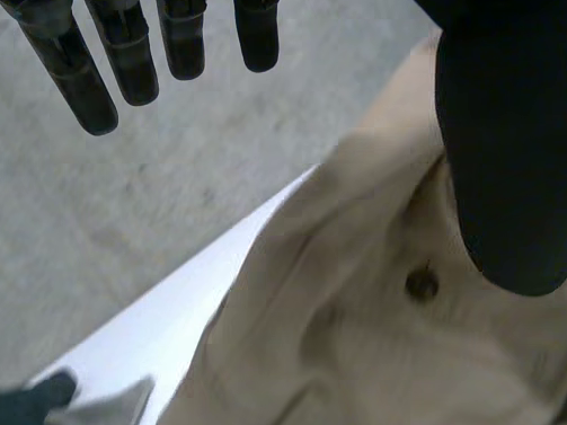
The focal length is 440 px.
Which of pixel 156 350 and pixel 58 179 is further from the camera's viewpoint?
pixel 58 179

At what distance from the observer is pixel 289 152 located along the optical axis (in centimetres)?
86.7

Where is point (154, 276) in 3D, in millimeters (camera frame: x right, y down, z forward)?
(-206, 103, 699)

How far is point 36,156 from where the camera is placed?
604mm

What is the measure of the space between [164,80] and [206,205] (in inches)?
8.55

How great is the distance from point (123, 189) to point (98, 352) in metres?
0.246

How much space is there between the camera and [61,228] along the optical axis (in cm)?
62.0

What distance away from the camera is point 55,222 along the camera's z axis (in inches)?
24.24

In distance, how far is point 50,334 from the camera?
23.85 inches

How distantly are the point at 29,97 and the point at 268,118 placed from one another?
404 millimetres

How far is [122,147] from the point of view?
676mm

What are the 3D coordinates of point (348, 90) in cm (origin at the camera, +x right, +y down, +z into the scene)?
(14.1, -26.3, 96.8)

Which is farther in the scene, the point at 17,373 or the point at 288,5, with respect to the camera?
the point at 288,5

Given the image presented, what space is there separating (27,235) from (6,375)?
0.191 m

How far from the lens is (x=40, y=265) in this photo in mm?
602

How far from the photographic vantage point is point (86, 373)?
51.5cm

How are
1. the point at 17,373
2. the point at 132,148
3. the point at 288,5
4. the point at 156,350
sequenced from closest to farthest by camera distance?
the point at 156,350 → the point at 17,373 → the point at 132,148 → the point at 288,5
